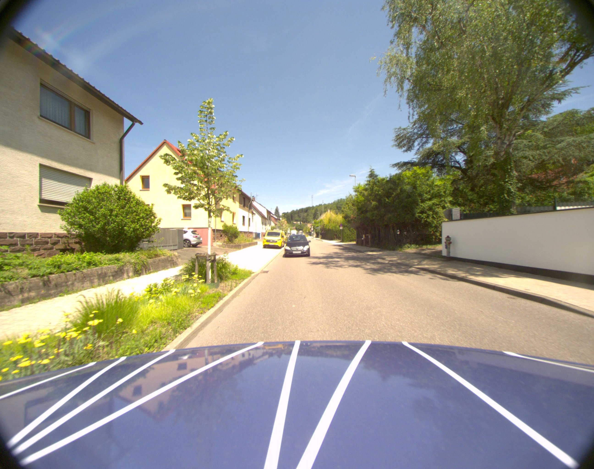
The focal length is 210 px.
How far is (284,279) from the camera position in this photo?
789 centimetres

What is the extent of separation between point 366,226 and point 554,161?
12353mm

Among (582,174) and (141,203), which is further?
(582,174)

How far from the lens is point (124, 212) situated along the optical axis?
7.40 metres

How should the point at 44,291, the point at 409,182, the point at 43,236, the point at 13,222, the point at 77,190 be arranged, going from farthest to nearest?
1. the point at 409,182
2. the point at 77,190
3. the point at 43,236
4. the point at 13,222
5. the point at 44,291

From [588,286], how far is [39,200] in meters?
15.7

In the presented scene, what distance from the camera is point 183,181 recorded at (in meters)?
5.40

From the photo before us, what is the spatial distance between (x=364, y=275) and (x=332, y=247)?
53.0 ft

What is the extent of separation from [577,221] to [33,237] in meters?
15.3

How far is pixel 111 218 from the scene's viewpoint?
22.7 ft

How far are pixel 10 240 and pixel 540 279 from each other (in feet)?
50.1

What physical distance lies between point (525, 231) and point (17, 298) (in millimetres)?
12725

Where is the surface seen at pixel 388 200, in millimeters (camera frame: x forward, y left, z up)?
(14294, -6182, 2467)

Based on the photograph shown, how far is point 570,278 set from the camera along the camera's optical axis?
5.27m

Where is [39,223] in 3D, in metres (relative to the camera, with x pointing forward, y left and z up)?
(6.80, 8.43, 0.43)

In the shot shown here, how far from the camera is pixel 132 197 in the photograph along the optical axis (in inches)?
324

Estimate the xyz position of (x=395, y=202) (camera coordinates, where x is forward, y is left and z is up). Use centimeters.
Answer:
(1440, -671, 237)

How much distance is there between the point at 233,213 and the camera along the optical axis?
26.1 metres

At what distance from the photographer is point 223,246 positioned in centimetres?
2049

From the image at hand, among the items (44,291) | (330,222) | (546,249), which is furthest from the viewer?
(330,222)

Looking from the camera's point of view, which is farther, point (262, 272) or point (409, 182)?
point (409, 182)

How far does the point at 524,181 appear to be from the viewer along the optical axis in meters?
14.3

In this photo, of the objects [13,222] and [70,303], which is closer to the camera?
[70,303]
